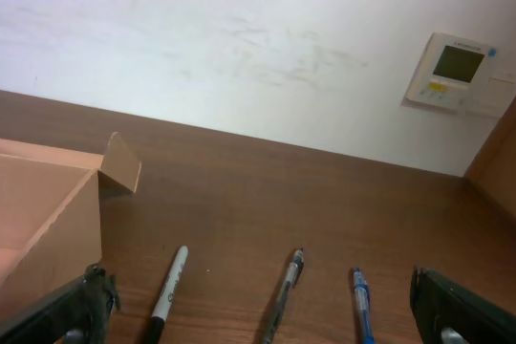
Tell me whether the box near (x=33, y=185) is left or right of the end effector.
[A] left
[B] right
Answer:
A
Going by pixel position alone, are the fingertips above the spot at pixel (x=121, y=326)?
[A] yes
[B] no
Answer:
A
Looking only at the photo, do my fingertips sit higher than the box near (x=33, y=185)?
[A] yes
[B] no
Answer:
B
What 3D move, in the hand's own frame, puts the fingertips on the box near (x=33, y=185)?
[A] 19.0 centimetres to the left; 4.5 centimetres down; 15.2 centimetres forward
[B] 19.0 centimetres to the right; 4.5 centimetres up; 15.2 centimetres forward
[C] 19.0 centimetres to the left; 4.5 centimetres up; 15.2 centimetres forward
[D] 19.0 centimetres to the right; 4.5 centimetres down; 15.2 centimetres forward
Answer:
A
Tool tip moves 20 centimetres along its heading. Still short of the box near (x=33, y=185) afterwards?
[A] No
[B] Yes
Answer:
A
